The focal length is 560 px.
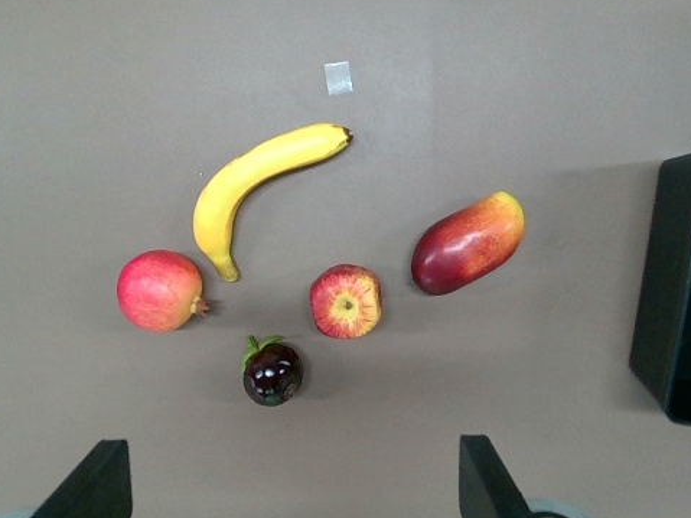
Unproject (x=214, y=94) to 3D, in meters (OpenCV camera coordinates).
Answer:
(-0.130, -0.163, 0.543)

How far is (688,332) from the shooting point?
571mm

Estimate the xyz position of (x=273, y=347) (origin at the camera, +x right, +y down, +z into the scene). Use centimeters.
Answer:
(-7.1, 8.6, 54.9)

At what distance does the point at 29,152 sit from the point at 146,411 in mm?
294

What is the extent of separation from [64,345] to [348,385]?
0.302 meters

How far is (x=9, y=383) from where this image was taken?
590mm

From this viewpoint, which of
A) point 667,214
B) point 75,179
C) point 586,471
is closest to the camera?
point 667,214

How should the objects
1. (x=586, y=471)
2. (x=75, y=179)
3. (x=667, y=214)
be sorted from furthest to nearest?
(x=586, y=471), (x=75, y=179), (x=667, y=214)

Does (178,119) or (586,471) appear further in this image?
(586,471)

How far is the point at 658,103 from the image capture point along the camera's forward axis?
1.770ft

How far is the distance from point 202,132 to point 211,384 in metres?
0.261

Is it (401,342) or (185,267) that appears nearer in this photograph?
(185,267)

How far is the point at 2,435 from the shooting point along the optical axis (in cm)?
59.9

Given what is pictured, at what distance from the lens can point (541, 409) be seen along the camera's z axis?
0.586 meters

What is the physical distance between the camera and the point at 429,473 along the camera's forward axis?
59.8 centimetres

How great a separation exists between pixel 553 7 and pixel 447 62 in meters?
0.112

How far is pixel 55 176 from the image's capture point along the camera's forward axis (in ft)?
1.826

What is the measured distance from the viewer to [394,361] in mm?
581

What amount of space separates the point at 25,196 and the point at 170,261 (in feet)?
0.589

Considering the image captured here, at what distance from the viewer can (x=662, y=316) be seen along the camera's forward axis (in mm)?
500

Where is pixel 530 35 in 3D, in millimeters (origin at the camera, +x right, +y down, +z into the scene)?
(178, -215, 532)

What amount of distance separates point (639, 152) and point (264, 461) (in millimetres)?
495

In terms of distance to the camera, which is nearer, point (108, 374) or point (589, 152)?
point (589, 152)
